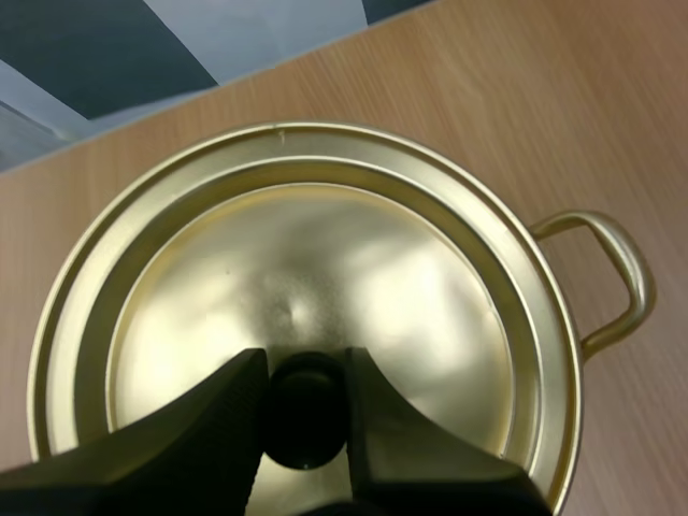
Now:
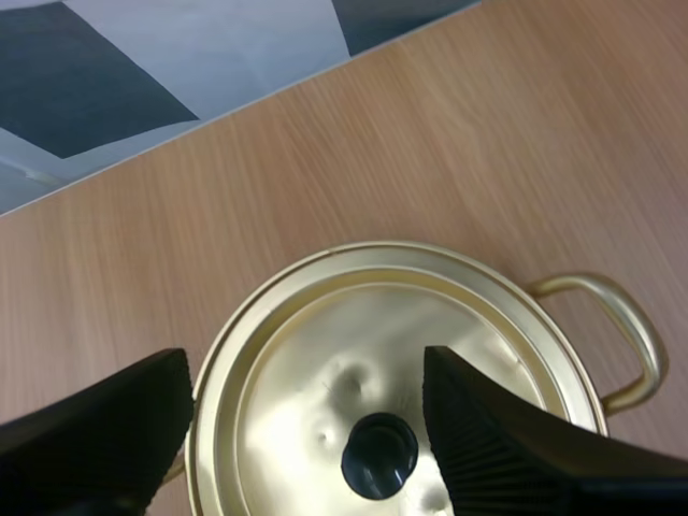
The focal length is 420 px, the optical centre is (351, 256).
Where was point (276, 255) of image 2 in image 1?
hidden
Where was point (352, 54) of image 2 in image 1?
[369, 22]
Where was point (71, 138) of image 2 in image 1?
[99, 96]
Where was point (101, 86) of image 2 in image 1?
[131, 43]
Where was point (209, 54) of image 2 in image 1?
[233, 15]
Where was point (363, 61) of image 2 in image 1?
[380, 30]
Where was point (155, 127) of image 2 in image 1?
[178, 90]
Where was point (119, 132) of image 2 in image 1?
[144, 93]
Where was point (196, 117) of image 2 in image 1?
[216, 83]
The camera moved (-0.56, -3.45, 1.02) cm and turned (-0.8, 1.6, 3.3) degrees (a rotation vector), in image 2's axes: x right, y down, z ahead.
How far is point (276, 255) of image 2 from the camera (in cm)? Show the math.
Same point in image 1: hidden, so can't triangulate
Estimated depth ≈ 28.4 cm
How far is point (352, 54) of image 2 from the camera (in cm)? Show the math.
Same point in image 1: (369, 22)
Lens distortion: small
Corrected for the turn = (369, 22) rotated by (0.8, -1.6, -3.3) degrees = (344, 14)
Shift in y = 14 - 54 = -40 px
Pixels from centre = 14 - 256 = -242 px
Depth = (focal length × move down - pixels from centre × move ahead) / shift = (420 × (-3.45) - (-242) × 1.02) / (-40) = (-1449 - (-246.84)) / (-40) = -1202.16 / (-40) = 30.1 cm
